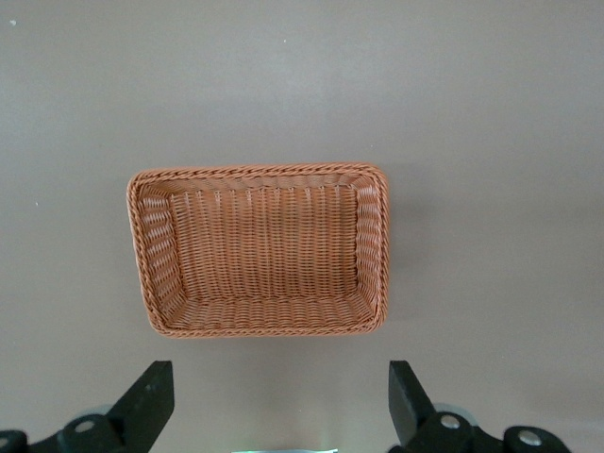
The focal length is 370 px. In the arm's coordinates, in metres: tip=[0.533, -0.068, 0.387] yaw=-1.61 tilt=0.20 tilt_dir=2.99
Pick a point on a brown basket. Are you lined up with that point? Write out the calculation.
Brown basket: pixel (254, 173)
Spot straight below the gripper: (303, 198)
Error right in the picture ~ -0.061 m
Error up in the picture ~ 0.046 m
Picture right, in the arm's axes = (cos(yaw), sin(yaw)) = (cos(-1.61), sin(-1.61)) = (-0.039, -0.999)
Picture up, in the arm's axes = (-sin(yaw), cos(yaw)) = (0.999, -0.039)
Move = error right * picture right + error up * picture up = -0.061 * (-0.039, -0.999) + 0.046 * (0.999, -0.039) = (0.048, 0.059) m
Goal = tip + move = (0.533, -0.068) + (0.048, 0.059) = (0.581, -0.009) m
Distance to move = sqrt(0.048**2 + 0.059**2) = 0.076 m
Lined up (within 0.02 m)? 0.076 >= 0.02, so no
